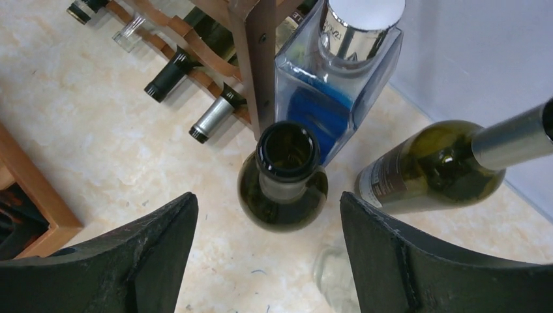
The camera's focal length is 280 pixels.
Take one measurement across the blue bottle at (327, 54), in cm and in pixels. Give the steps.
Real span ≈ 6.0 cm
Edges: (297, 30), (379, 95)
Span in pixels = √((379 − 297)² + (95 − 30)²) = 105 px
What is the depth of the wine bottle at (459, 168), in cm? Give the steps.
Real span ≈ 6.8 cm
Edges: (449, 120), (467, 205)
Span in pixels = √((467 − 449)² + (205 − 120)²) = 87 px
Depth = focal length × real span ÷ span in pixels = 280 × 6.8 ÷ 87 = 21.9 cm
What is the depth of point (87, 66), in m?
0.453
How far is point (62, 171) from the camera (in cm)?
41.3
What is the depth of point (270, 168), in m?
0.122
